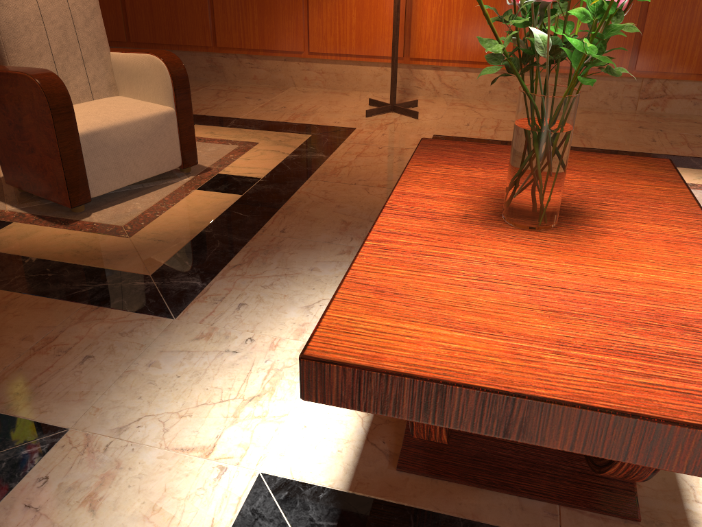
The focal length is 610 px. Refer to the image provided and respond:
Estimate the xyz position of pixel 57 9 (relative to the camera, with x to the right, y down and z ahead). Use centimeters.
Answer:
(-134, -105, 277)

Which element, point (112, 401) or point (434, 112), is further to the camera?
point (434, 112)

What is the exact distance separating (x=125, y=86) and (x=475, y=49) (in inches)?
101

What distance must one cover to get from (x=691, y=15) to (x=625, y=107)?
703 mm

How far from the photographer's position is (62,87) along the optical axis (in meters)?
2.45

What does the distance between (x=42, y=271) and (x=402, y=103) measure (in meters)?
2.81

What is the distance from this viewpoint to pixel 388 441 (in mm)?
1470

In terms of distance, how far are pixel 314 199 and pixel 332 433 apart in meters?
1.51

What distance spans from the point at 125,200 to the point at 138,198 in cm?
5

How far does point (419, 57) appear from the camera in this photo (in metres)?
4.59

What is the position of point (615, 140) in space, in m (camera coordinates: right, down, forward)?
(1.63, -0.61, 3.74)

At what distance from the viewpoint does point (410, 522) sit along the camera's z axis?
1266mm

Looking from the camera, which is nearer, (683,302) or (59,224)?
(683,302)

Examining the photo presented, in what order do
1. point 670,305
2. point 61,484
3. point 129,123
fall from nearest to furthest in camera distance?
point 670,305
point 61,484
point 129,123

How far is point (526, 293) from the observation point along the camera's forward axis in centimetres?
107

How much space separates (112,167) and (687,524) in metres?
2.45

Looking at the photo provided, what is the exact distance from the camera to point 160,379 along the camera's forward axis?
167 centimetres

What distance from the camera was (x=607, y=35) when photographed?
43.3 inches

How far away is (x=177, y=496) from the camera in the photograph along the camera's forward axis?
1.32m

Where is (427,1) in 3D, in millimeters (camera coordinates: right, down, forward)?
(555, -1729, 4414)

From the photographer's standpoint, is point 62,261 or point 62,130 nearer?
point 62,261

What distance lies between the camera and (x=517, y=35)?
1.19 m

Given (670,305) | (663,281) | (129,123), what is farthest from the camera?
(129,123)
